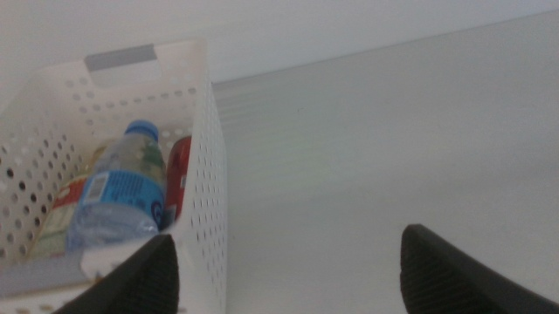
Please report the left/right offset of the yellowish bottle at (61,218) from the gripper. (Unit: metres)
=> left 0.184 m
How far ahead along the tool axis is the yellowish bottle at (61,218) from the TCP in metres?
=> 0.190 m
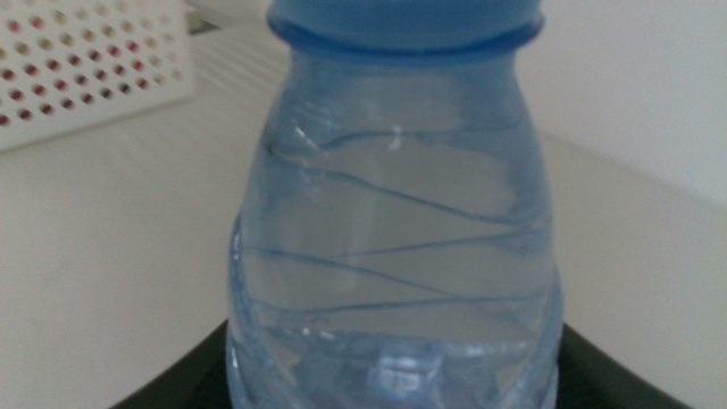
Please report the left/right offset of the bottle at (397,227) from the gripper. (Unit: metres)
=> right 0.011 m
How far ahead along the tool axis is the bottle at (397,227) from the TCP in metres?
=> 0.152 m
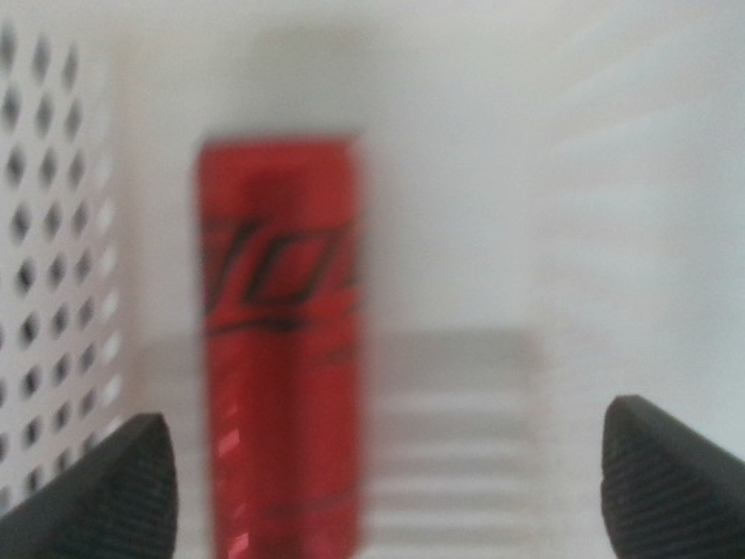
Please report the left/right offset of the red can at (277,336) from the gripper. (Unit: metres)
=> left 0.030 m
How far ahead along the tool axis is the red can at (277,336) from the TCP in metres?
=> 0.077 m
